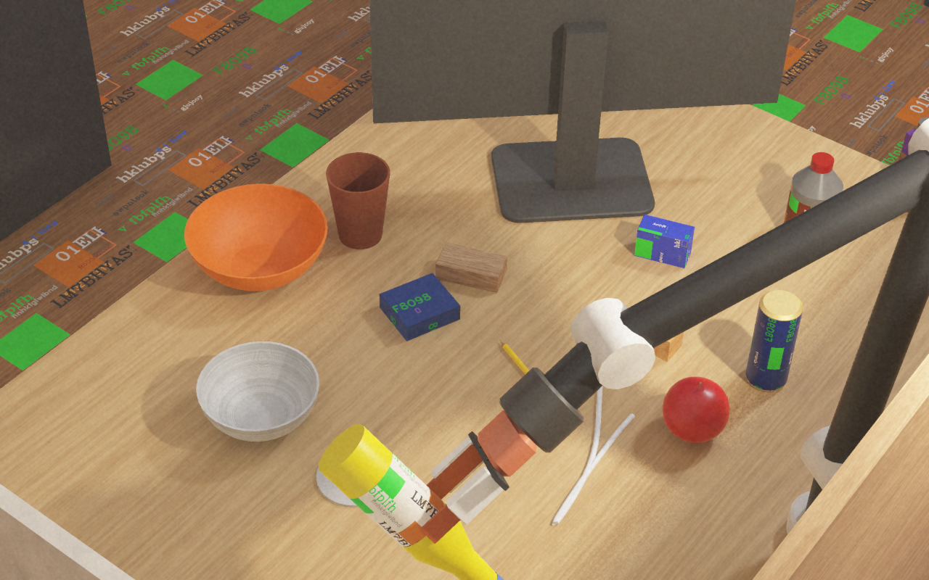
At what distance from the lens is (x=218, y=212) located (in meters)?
2.241

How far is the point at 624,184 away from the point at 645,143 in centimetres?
11.5

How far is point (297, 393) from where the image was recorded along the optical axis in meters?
2.042

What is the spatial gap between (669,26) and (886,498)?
39.44 inches

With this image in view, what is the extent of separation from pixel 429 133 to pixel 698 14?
1.534 ft

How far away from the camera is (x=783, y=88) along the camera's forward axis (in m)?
3.752

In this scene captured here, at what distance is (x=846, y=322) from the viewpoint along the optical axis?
216.6 centimetres

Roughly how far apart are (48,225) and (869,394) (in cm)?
210.6

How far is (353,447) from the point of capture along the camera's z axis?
155.5cm

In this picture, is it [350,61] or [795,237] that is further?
[350,61]

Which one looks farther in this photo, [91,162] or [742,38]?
[91,162]

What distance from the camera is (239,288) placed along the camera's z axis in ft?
7.042

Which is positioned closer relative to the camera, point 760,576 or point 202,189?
point 760,576

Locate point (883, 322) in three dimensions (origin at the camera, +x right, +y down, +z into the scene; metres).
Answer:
(0.424, 0.033, 1.659)

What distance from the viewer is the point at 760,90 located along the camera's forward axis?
2.279 meters

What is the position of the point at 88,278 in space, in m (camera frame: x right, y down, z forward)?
(-0.747, -0.022, 3.263)

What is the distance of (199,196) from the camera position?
3.447 m
